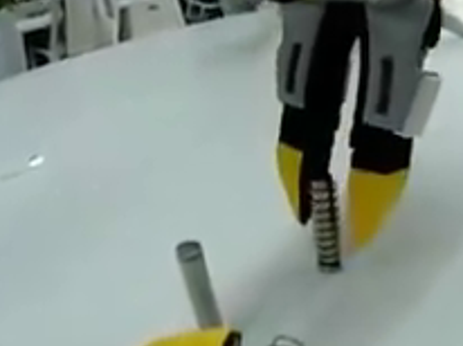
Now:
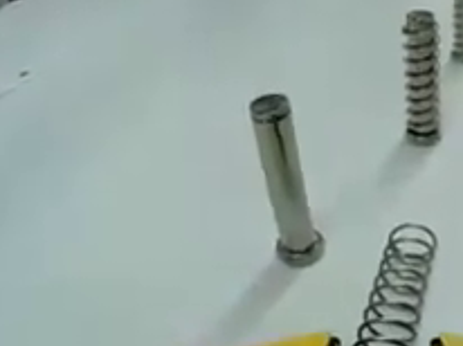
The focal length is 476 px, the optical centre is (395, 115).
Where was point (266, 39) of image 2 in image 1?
[237, 157]
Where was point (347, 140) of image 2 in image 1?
[274, 262]
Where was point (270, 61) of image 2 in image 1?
[235, 181]
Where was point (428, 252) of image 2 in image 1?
out of view
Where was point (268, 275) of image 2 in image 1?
out of view
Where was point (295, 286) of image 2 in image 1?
out of view
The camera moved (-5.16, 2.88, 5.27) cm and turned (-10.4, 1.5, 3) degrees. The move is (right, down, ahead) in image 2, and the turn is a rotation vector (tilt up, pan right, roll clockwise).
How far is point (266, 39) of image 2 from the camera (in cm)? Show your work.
In image 1: (237, 157)
Lens distortion: too large to triangulate
Depth by eye ~ 34.1 cm
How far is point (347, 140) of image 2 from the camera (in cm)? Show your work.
In image 1: (274, 262)
Lens distortion: too large to triangulate
Depth by eye ~ 21.6 cm
